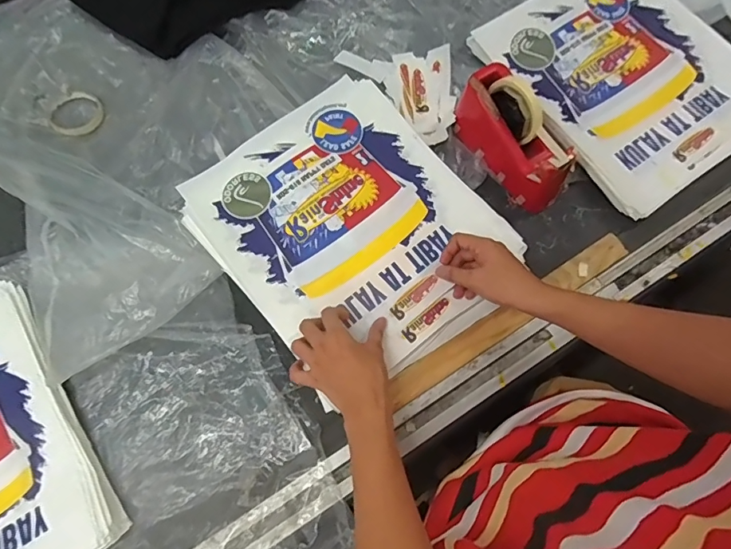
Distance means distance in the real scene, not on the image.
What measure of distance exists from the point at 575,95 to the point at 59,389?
0.86 meters

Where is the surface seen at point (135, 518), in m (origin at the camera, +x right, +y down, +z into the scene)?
(-0.291, 0.308, 0.575)

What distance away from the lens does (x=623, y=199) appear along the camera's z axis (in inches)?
25.89

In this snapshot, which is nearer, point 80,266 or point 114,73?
point 80,266

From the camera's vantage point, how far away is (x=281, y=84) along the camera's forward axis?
29.73 inches

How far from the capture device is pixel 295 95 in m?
0.75

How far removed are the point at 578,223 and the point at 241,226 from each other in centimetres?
49.7

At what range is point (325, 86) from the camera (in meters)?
0.76

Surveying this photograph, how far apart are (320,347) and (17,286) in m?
0.46

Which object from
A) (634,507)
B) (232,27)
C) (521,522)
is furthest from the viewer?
(232,27)

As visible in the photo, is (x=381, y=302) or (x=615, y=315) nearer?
(x=615, y=315)

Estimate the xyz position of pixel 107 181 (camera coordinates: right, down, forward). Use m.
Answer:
(-0.385, -0.138, 0.676)

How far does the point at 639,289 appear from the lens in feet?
2.06

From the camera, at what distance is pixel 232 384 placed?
60.6 cm

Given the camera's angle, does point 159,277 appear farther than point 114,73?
No

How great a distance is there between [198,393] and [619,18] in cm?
88.8

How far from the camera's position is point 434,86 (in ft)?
2.41

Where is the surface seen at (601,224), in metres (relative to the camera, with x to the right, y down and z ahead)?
(0.349, -0.074, 0.671)

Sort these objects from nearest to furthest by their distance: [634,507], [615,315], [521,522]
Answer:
[634,507]
[521,522]
[615,315]

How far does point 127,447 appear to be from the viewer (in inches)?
23.54

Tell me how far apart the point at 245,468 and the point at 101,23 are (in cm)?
79.7

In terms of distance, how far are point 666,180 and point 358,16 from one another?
567 millimetres

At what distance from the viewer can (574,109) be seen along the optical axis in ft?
2.33
